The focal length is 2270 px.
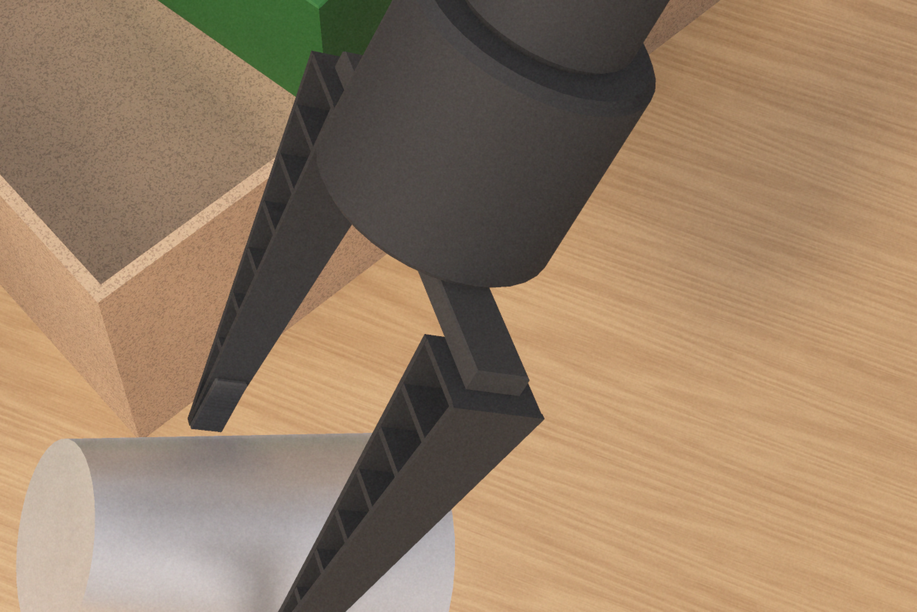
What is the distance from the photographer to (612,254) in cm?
94.8

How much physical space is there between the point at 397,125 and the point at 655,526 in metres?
0.426

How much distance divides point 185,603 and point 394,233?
0.123 meters

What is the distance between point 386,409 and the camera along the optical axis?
1.700 ft

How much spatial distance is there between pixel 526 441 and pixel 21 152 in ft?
0.828

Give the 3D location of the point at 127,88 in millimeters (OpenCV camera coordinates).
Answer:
(-143, -94, 982)

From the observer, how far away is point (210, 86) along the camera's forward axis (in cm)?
98.3

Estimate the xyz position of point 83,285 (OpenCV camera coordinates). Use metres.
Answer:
(-0.133, -0.007, 0.805)

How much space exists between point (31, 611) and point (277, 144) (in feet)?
1.349

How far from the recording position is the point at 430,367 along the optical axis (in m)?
0.511

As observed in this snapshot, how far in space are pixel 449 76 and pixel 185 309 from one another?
1.270 feet

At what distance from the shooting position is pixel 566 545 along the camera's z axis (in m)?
0.887

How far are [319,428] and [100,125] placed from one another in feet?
0.566

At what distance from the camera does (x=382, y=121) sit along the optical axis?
0.498 m

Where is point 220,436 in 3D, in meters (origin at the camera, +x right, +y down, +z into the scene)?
(-0.063, 0.035, 0.601)

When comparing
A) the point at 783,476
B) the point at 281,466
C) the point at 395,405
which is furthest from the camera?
the point at 783,476

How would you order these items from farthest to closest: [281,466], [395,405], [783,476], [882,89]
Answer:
[882,89], [783,476], [281,466], [395,405]

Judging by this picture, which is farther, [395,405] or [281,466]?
[281,466]

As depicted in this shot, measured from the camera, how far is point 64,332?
892 mm

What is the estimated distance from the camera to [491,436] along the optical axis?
50.3cm

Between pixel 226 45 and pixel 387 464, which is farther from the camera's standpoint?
pixel 226 45

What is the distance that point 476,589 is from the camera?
2.884 ft

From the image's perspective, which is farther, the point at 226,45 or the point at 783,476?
the point at 226,45
